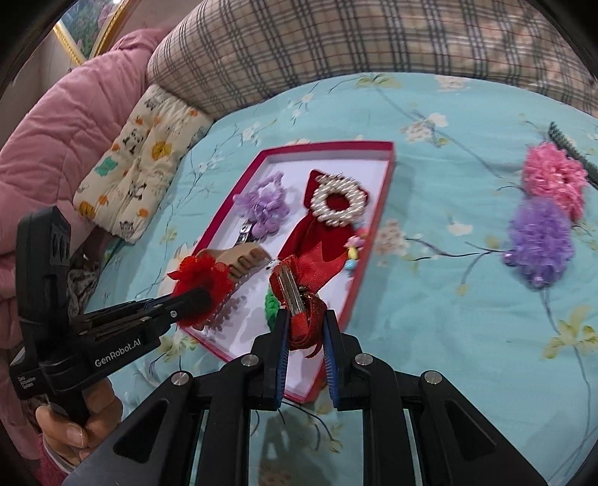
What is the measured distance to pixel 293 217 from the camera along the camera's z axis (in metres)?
0.258

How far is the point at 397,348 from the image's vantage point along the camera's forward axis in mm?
153

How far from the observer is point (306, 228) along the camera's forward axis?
21.4 centimetres

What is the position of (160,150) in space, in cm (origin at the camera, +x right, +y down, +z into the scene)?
(-37.5, -27.7, 47.5)

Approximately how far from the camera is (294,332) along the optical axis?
0.115 m

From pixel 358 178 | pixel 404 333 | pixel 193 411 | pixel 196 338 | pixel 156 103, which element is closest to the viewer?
pixel 193 411

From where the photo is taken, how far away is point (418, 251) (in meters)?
0.187

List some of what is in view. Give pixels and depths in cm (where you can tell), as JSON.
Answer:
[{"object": "pink pom scrunchie", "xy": [552, 179]}, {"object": "red ribbon bow clip", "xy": [307, 283]}, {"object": "black comb", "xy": [564, 146]}, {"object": "red-rimmed white tray", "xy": [333, 293], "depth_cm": 19.0}, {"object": "pink quilted sleeve", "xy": [49, 142]}, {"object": "purple pom scrunchie", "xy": [541, 239]}]

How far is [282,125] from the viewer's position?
354 mm

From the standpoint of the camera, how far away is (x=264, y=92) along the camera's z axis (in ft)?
1.352

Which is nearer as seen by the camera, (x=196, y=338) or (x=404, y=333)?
(x=404, y=333)

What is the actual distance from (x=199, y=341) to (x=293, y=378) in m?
0.111

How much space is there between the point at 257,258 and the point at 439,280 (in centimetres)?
17.5

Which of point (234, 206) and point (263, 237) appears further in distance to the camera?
point (234, 206)

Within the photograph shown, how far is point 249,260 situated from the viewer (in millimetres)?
232

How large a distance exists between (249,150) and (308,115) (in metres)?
0.121

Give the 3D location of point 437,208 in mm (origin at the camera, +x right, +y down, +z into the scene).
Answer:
(135, -48, 199)

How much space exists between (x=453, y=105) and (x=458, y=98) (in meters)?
0.022
